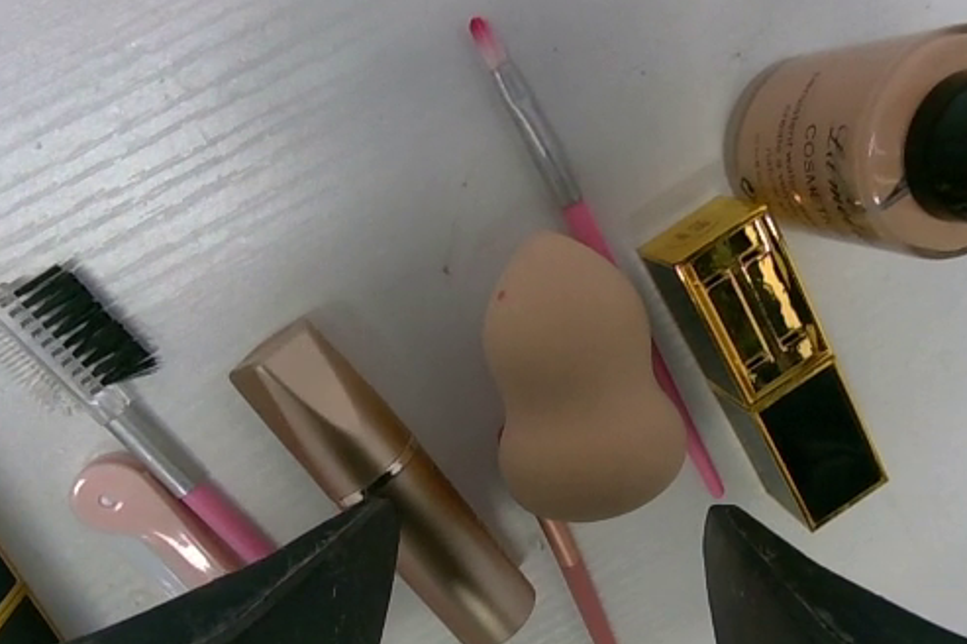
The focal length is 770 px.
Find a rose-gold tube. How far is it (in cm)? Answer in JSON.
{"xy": [297, 381], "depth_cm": 14.3}
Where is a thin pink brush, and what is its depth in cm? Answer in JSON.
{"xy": [550, 156], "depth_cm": 15.4}
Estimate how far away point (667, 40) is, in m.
0.154
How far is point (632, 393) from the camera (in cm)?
14.5
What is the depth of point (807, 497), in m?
0.174
